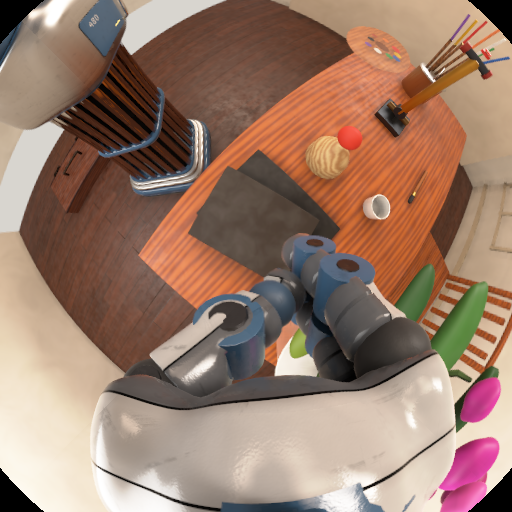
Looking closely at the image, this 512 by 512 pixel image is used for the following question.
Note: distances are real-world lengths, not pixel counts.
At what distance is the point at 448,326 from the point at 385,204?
424 mm

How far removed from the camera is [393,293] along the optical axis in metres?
0.838

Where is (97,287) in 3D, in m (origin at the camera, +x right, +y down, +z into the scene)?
(-1.294, 0.257, 1.264)

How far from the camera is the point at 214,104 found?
114.0cm

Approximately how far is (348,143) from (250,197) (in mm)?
253

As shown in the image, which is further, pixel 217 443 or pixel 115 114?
pixel 115 114

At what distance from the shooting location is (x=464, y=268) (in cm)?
109.2

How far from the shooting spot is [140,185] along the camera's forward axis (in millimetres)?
996

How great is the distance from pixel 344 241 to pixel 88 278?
181.1 centimetres

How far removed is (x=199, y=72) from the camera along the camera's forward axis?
108.6cm

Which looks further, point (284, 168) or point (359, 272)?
point (284, 168)

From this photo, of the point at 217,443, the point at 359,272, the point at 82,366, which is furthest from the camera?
the point at 82,366

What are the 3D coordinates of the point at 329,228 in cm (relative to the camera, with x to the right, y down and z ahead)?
(19.2, -7.2, 49.5)

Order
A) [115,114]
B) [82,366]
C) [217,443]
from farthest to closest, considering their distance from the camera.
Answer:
[82,366]
[115,114]
[217,443]

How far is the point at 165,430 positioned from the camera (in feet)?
0.085

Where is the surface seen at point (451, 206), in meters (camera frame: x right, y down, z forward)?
(2.020, -0.511, 1.318)

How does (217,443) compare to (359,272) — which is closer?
(217,443)

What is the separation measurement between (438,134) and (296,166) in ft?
2.444

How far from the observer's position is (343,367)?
64mm

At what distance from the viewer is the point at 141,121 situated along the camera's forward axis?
0.506m

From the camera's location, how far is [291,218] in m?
0.464

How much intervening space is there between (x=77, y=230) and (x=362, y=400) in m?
1.928

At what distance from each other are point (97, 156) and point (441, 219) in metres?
2.993
